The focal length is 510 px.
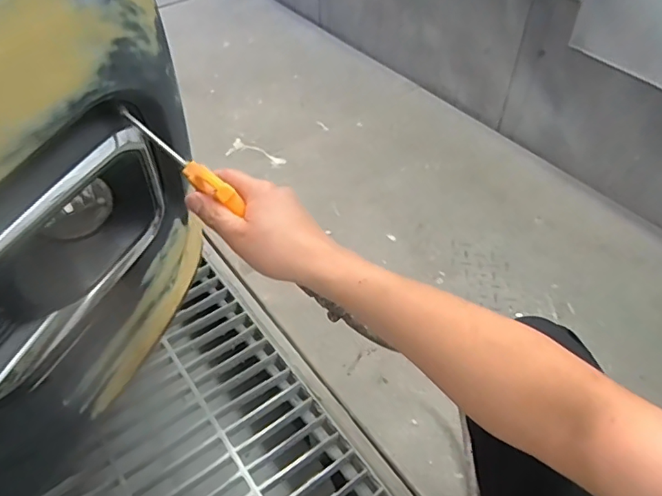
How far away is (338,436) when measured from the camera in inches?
36.85

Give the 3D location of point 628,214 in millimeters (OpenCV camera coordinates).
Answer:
(776, -87, 1334)

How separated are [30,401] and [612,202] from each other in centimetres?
138.2

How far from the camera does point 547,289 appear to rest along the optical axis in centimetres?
117.6

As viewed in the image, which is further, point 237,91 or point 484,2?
point 237,91

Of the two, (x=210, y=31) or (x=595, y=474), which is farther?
(x=210, y=31)

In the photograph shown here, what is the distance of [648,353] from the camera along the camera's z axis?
1.040m

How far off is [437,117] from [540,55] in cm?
34.2

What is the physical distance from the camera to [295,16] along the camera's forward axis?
2332 mm

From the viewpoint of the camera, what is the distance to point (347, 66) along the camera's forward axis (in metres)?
1.930

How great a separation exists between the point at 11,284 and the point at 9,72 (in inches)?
6.84

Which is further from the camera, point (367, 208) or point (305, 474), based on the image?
point (367, 208)

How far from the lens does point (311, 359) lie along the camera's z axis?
1047 millimetres

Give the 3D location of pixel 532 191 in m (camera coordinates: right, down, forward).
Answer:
(0.547, -0.151, 1.388)

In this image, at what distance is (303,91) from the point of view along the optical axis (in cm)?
184.3

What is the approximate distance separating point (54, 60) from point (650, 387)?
1.135m

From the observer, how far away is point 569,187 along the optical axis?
1380 millimetres

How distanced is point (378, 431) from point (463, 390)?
1.919 feet

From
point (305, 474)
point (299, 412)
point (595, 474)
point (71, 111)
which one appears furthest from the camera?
point (305, 474)

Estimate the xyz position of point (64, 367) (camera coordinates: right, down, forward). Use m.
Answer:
(-0.271, 0.122, 0.519)

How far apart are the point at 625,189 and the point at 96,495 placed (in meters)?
1.434

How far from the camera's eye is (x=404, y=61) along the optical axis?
1844 mm

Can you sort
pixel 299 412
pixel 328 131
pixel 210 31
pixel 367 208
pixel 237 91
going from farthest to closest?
pixel 210 31 → pixel 237 91 → pixel 328 131 → pixel 367 208 → pixel 299 412
